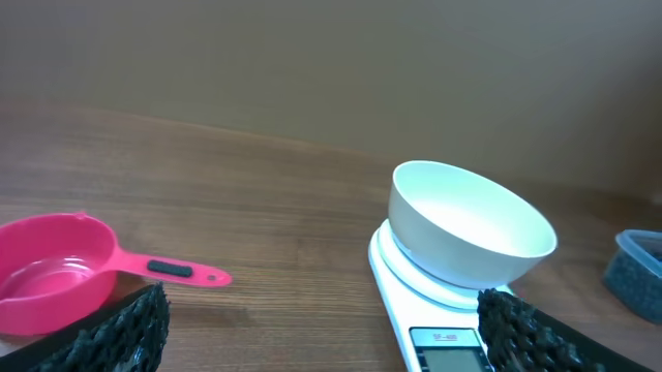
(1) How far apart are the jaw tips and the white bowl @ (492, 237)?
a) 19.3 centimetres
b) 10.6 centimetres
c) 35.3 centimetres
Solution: c)
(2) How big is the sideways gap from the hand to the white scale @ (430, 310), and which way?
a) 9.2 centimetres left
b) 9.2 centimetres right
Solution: b)
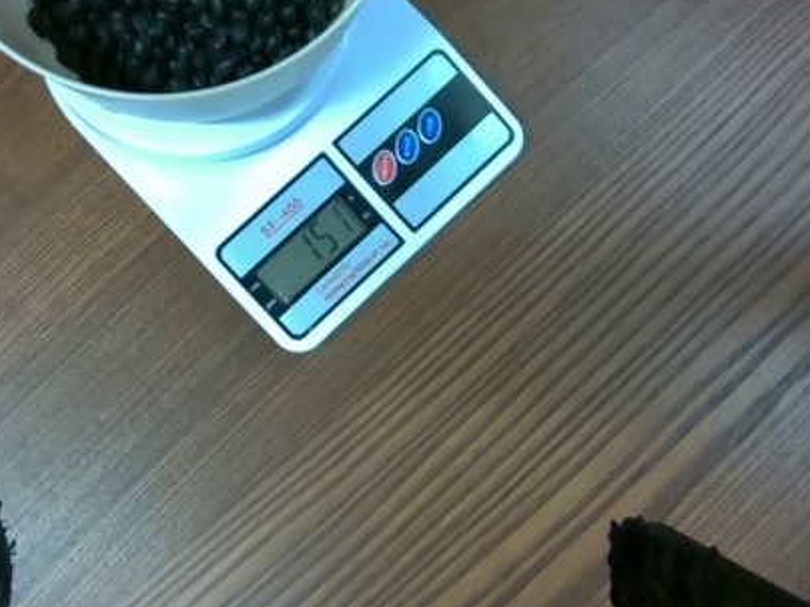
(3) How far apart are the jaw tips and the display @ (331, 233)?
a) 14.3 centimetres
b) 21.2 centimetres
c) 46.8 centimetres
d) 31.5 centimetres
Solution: b)
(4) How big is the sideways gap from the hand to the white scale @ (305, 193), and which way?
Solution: 1.0 centimetres left
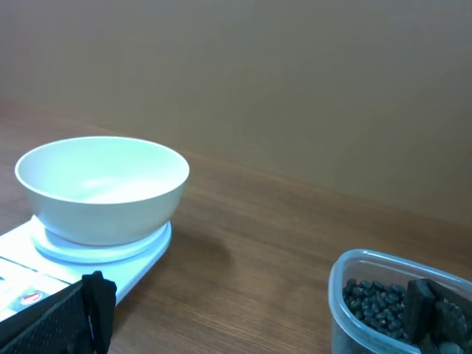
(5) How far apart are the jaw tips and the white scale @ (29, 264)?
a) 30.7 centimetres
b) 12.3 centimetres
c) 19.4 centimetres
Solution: a)
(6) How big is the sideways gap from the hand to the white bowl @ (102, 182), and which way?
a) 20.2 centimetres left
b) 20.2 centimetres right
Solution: a)
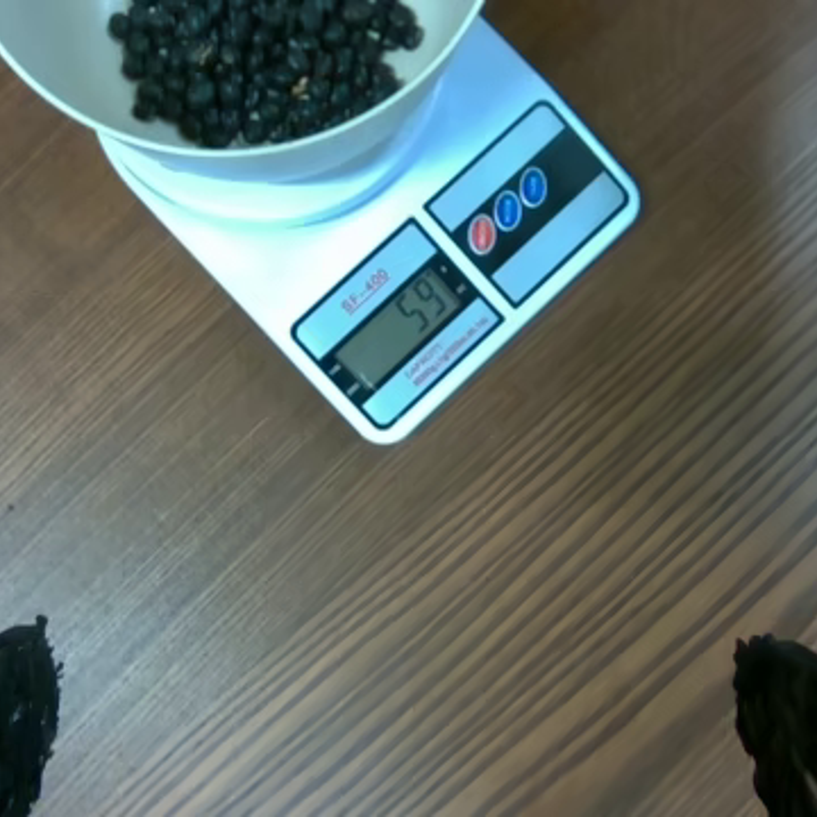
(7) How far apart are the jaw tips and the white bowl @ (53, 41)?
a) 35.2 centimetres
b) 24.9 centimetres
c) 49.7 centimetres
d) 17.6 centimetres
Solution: b)
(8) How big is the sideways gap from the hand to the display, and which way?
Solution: 0.2 centimetres right
